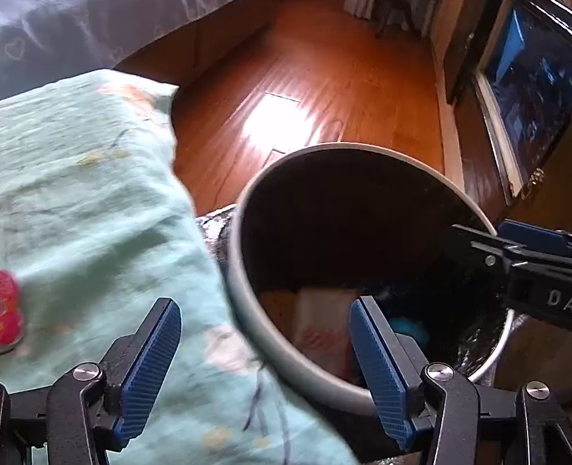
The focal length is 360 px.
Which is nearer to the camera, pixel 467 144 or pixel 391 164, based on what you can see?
pixel 391 164

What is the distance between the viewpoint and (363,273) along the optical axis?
1.139 feet

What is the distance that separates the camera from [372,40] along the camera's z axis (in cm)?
169.7

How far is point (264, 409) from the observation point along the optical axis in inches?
5.32

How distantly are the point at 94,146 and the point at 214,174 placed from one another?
0.693 m

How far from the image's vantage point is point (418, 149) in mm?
1107

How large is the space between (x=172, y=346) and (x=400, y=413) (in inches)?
2.84

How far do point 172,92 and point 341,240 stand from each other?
0.233 metres

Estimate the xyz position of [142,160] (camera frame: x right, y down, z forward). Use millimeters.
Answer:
(-91, -45, 210)

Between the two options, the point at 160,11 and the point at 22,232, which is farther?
the point at 160,11

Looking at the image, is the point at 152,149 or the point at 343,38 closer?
the point at 152,149

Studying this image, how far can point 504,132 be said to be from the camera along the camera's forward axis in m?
0.670

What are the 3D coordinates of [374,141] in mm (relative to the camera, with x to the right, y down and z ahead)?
(284, -285, 1088)

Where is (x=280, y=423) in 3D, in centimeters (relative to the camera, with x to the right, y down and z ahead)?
(-0.1, 8.0, 13.4)

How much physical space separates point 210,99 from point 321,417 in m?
1.110

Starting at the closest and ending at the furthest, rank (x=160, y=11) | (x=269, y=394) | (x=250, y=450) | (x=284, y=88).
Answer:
(x=250, y=450) < (x=269, y=394) < (x=160, y=11) < (x=284, y=88)

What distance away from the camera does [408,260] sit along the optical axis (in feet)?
1.064

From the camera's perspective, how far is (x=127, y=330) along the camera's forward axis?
14.2 centimetres

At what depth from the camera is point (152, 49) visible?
0.735 metres

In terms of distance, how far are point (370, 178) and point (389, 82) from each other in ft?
4.276

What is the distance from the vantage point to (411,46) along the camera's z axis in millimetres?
1755

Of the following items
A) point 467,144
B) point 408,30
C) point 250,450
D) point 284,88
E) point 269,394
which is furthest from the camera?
point 408,30

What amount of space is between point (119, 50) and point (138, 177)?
589 mm
